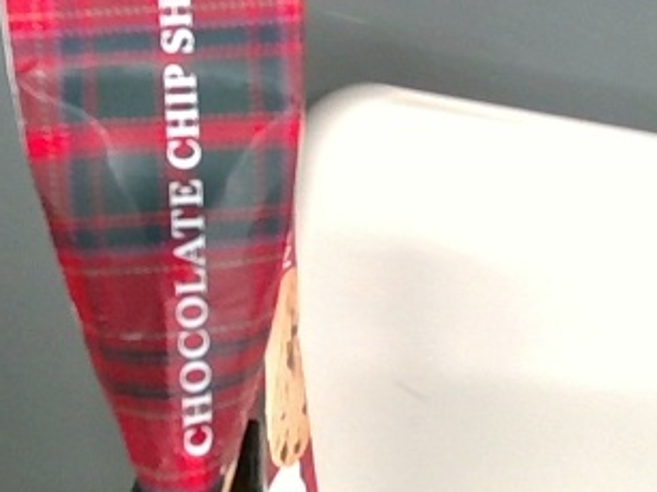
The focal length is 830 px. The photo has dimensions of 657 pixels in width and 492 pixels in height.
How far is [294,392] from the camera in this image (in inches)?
7.17

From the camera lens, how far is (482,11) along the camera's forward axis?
1.084 ft

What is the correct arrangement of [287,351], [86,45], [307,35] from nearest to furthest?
[86,45] < [287,351] < [307,35]

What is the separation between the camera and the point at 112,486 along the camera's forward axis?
35.1cm

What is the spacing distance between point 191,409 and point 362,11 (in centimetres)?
23.2

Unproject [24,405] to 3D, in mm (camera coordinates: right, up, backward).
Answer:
(-126, -66, -338)

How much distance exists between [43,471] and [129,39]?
0.281 m

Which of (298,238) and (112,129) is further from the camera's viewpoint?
(298,238)

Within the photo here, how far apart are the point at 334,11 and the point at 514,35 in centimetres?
7.4

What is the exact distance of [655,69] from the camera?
0.349 m

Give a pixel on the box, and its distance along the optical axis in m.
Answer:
[159, 90], 0.113 m

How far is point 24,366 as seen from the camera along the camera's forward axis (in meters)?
0.335

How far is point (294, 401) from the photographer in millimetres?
182

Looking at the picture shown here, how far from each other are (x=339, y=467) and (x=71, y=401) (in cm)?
11.3

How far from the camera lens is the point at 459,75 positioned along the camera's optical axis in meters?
0.333

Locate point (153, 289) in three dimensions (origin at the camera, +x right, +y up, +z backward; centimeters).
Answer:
(-2.5, -0.6, -11.9)

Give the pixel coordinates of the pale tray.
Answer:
(643, 369)

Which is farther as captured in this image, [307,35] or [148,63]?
[307,35]

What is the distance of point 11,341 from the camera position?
331mm
